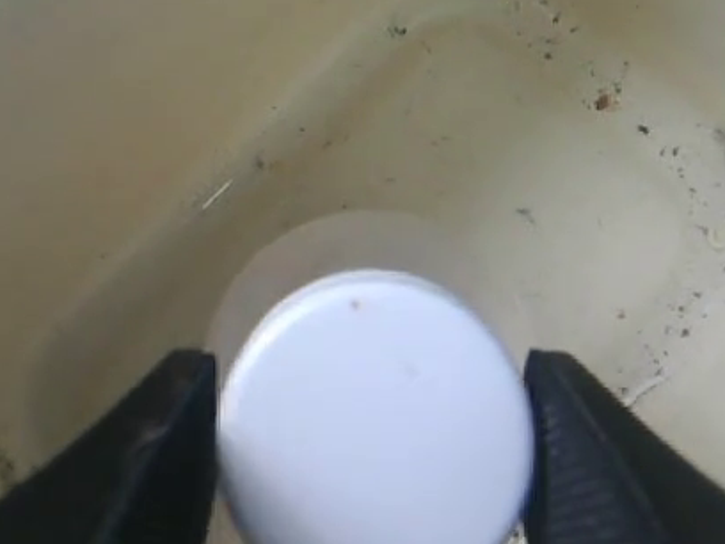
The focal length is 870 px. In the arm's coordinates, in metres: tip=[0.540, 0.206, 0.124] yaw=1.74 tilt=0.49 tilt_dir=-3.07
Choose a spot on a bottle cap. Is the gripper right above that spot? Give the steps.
Bottle cap: pixel (377, 432)
Going straight down, the gripper lands at: (373, 414)
Offset right in the image ≈ 0.000 m
Offset up in the image ≈ 0.001 m
Image right, in the arm's axes = (cos(yaw), sin(yaw)) = (cos(1.74), sin(1.74)) = (-0.168, 0.986)
Image up, in the arm's axes = (-sin(yaw), cos(yaw)) = (-0.986, -0.168)
Move = offset right × image right + offset up × image up = 0.000 × (-0.168, 0.986) + 0.001 × (-0.986, -0.168) = (-0.001, 0.000) m
Goal = tip + move = (0.540, 0.206) + (-0.001, 0.000) = (0.539, 0.206) m
Length of the move = √((-0.001)² + 0.000²) = 0.001 m
Lined up (within 0.02 m)? 0.001 < 0.02, so yes
